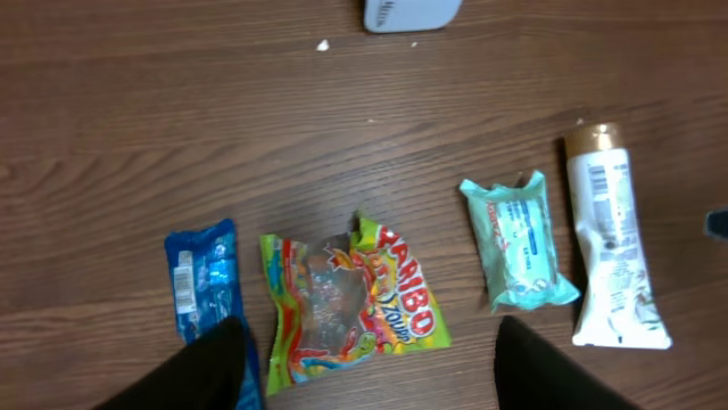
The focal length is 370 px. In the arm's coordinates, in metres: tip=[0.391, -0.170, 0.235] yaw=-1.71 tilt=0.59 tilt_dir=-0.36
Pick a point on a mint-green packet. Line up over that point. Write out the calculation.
Mint-green packet: pixel (509, 210)
Going straight down, the gripper lands at: (327, 281)
Offset right in the image: about 0.154 m
Offset up in the image: about 0.058 m
Image right, in the arm's axes = (cos(yaw), sin(yaw)) = (cos(-1.71), sin(-1.71)) = (-0.139, -0.990)
Image up, in the arm's axes = (-sin(yaw), cos(yaw)) = (0.990, -0.139)
Move = offset right * image right + offset up * image up = 0.154 * (-0.139, -0.990) + 0.058 * (0.990, -0.139) = (0.036, -0.161) m
New position = tip + move = (0.391, -0.170) + (0.036, -0.161) = (0.427, -0.331) m
Distance to move = sqrt(0.036^2 + (-0.161)^2) = 0.165 m
Lined up already (within 0.02 m)? 0.165 >= 0.02, so no
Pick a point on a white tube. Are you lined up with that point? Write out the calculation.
White tube: pixel (620, 322)
Going straight down, the gripper lands at: (327, 281)
Offset right in the image: about 0.268 m
Offset up in the image: about -0.041 m
Image right, in the arm's axes = (cos(yaw), sin(yaw)) = (cos(-1.71), sin(-1.71)) = (-0.139, -0.990)
Image up, in the arm's axes = (-sin(yaw), cos(yaw)) = (0.990, -0.139)
Move = offset right * image right + offset up * image up = 0.268 * (-0.139, -0.990) + (-0.041) * (0.990, -0.139) = (-0.078, -0.260) m
New position = tip + move = (0.391, -0.170) + (-0.078, -0.260) = (0.313, -0.430) m
Distance to move = sqrt((-0.078)^2 + (-0.260)^2) = 0.271 m
Lined up (within 0.02 m)? 0.271 >= 0.02, so no
